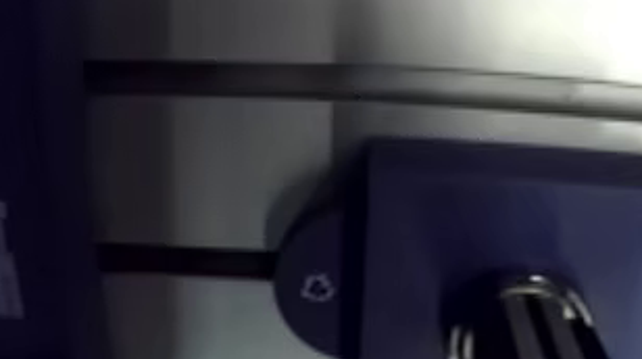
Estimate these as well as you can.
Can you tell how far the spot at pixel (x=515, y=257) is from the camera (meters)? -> 0.18
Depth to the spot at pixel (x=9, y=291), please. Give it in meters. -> 0.21
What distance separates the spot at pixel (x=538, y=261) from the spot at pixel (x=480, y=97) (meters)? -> 0.04
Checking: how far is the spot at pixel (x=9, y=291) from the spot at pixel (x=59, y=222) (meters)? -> 0.04
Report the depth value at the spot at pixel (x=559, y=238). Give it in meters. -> 0.18
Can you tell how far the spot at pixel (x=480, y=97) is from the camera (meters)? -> 0.19
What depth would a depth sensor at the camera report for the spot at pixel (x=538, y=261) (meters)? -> 0.18
